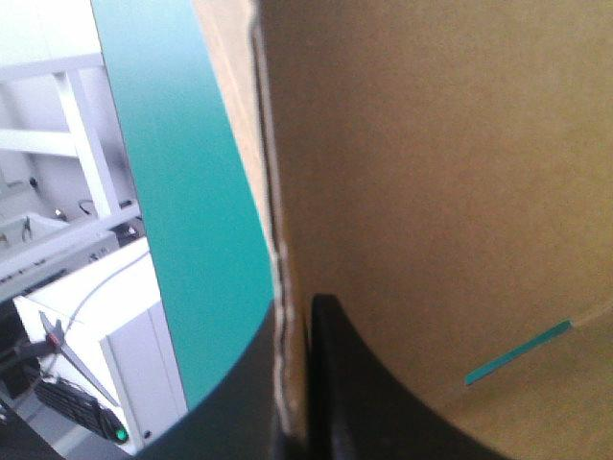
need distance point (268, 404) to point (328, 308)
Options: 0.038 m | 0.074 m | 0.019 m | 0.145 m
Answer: 0.038 m
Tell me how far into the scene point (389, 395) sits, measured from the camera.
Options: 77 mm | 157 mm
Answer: 77 mm
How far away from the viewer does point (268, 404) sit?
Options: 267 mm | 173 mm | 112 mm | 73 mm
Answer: 73 mm
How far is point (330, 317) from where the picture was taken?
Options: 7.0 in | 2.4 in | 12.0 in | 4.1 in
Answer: 4.1 in
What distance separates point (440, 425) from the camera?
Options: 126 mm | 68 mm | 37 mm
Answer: 68 mm
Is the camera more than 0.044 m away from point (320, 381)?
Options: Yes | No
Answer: Yes
